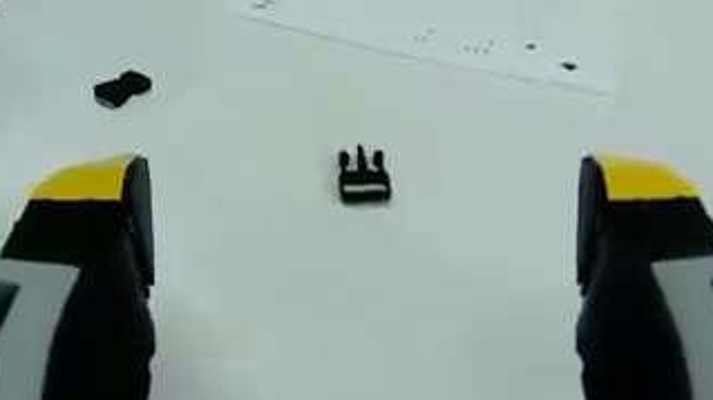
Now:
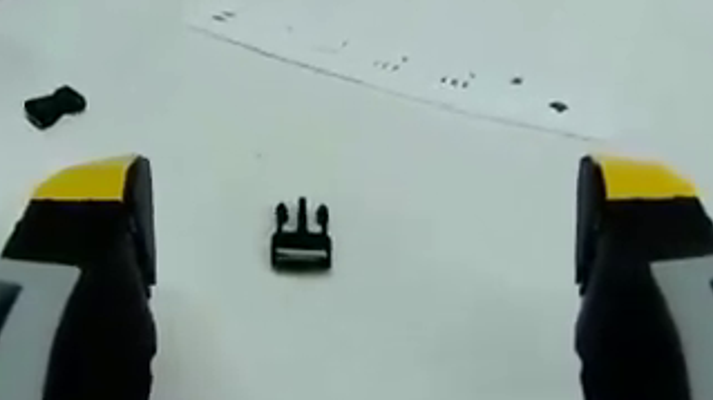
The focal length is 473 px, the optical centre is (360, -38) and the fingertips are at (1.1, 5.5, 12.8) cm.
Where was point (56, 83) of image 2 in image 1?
[119, 70]
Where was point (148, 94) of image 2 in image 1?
[201, 77]
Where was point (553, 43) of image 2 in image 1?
[560, 18]
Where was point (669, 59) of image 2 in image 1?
[667, 28]
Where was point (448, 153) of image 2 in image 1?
[476, 106]
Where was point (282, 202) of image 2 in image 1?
[342, 149]
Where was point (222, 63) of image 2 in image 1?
[264, 44]
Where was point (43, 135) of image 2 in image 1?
[114, 114]
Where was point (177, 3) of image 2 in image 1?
out of view
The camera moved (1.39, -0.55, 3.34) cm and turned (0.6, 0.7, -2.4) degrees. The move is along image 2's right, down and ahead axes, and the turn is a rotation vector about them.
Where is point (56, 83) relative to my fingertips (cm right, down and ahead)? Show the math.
In image 1: (119, 70)
Lens distortion: too large to triangulate
Depth by eye ≈ 21.0 cm
Right of the camera ≈ -16.4 cm
Down from the camera ≈ 6.5 cm
Offset = (right, down, depth) - fingertips = (-16.4, 6.5, 21.0) - (1.1, 5.5, 12.8) = (-17.5, 1.0, 8.2) cm
Would closing now pinch that exact spot? no
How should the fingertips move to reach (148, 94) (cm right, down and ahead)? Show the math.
In image 1: (201, 77)
Lens distortion: too large to triangulate
Depth by eye ≈ 21.6 cm
Right of the camera ≈ -10.8 cm
Down from the camera ≈ 6.7 cm
Offset = (right, down, depth) - fingertips = (-10.8, 6.7, 21.6) - (1.1, 5.5, 12.8) = (-11.9, 1.2, 8.8) cm
Would closing now pinch that exact spot? no
